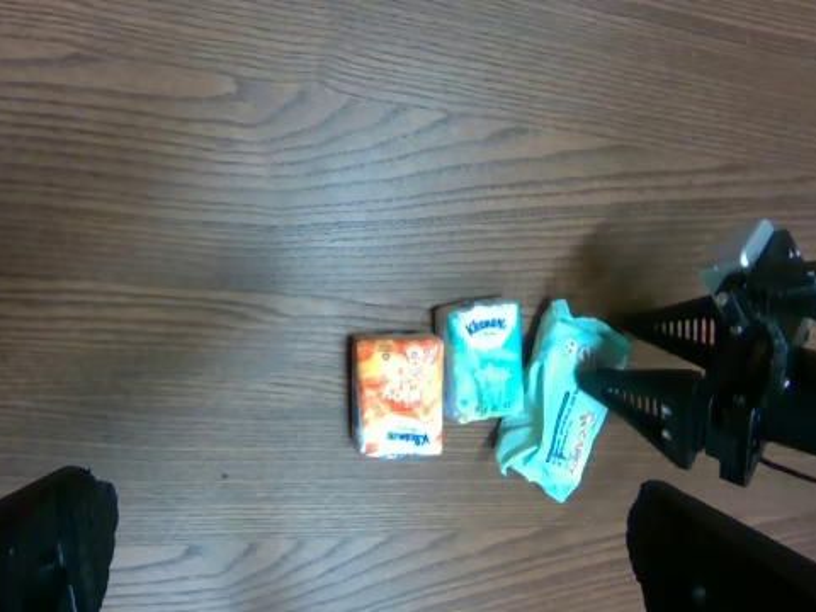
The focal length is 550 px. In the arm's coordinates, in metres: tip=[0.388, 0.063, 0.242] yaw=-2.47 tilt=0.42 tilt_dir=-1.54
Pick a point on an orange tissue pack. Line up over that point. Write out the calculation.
Orange tissue pack: pixel (396, 362)
Going straight down, the gripper lands at: (261, 312)
Error right in the image ≈ 0.076 m
Error up in the image ≈ -0.028 m
Image right, in the arm's axes = (cos(yaw), sin(yaw)) = (cos(-2.47), sin(-2.47)) = (-0.783, -0.622)
Image up, in the arm's axes = (-sin(yaw), cos(yaw)) = (0.622, -0.783)
Move = error right × image right + error up × image up = 0.076 × (-0.783, -0.622) + (-0.028) × (0.622, -0.783) = (-0.077, -0.025) m
New position = tip + move = (0.388, 0.063) + (-0.077, -0.025) = (0.311, 0.038) m
Length of the move = √((-0.077)² + (-0.025)²) = 0.081 m
Lined up before moving (within 0.02 m)? 0.081 ≥ 0.02, so no
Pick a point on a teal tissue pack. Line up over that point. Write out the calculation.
Teal tissue pack: pixel (476, 325)
Going straight down, the gripper lands at: (261, 312)
Error right in the image ≈ 0.128 m
Error up in the image ≈ -0.007 m
Image right, in the arm's axes = (cos(yaw), sin(yaw)) = (cos(-2.47), sin(-2.47)) = (-0.783, -0.622)
Image up, in the arm's axes = (-sin(yaw), cos(yaw)) = (0.622, -0.783)
Move = error right × image right + error up × image up = 0.128 × (-0.783, -0.622) + (-0.007) × (0.622, -0.783) = (-0.105, -0.074) m
New position = tip + move = (0.388, 0.063) + (-0.105, -0.074) = (0.283, -0.011) m
Length of the move = √((-0.105)² + (-0.074)²) = 0.128 m
Lined up before moving (within 0.02 m)? 0.128 ≥ 0.02, so no
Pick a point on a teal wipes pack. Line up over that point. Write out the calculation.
Teal wipes pack: pixel (544, 436)
Going straight down, the gripper lands at: (261, 312)
Error right in the image ≈ 0.181 m
Error up in the image ≈ -0.084 m
Image right, in the arm's axes = (cos(yaw), sin(yaw)) = (cos(-2.47), sin(-2.47)) = (-0.783, -0.622)
Image up, in the arm's axes = (-sin(yaw), cos(yaw)) = (0.622, -0.783)
Move = error right × image right + error up × image up = 0.181 × (-0.783, -0.622) + (-0.084) × (0.622, -0.783) = (-0.194, -0.047) m
New position = tip + move = (0.388, 0.063) + (-0.194, -0.047) = (0.194, 0.016) m
Length of the move = √((-0.194)² + (-0.047)²) = 0.200 m
Lined up before moving (within 0.02 m)? 0.200 ≥ 0.02, so no
